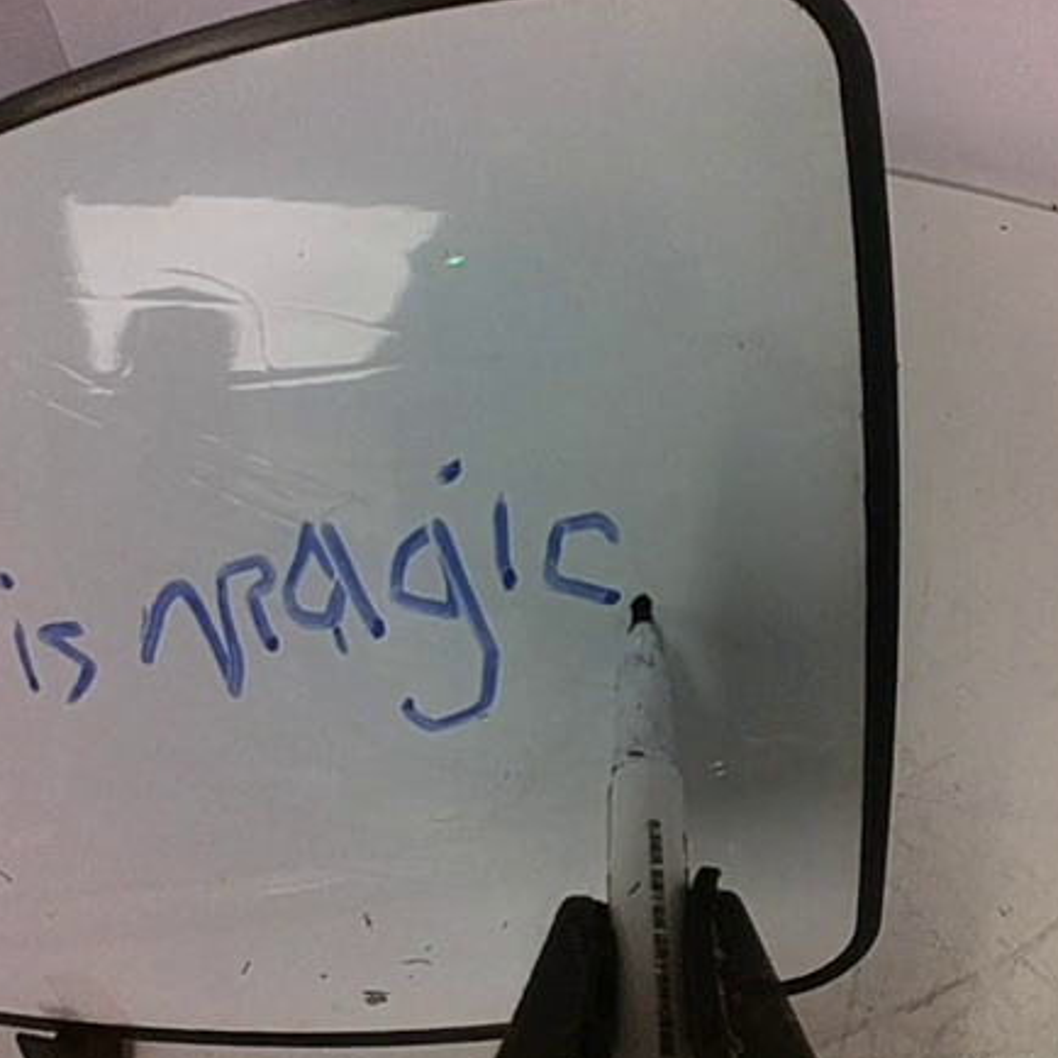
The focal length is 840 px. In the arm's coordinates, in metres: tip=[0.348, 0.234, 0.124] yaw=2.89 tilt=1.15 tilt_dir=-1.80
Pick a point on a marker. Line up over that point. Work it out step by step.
Marker: pixel (642, 776)
Spot straight below the gripper: (663, 932)
Error right in the image ≈ -0.003 m
Error up in the image ≈ 0.019 m
Image right, in the arm's axes = (cos(yaw), sin(yaw)) = (cos(2.89), sin(2.89)) = (-0.969, 0.249)
Image up, in the arm's axes = (-sin(yaw), cos(yaw)) = (-0.249, -0.969)
Move = error right * image right + error up * image up = -0.003 * (-0.969, 0.249) + 0.019 * (-0.249, -0.969) = (-0.002, -0.019) m
New position = tip + move = (0.348, 0.234) + (-0.002, -0.019) = (0.346, 0.215) m
Distance to move = sqrt((-0.002)^2 + (-0.019)^2) = 0.019 m
Lined up already (within 0.02 m)? 0.019 < 0.02, so yes
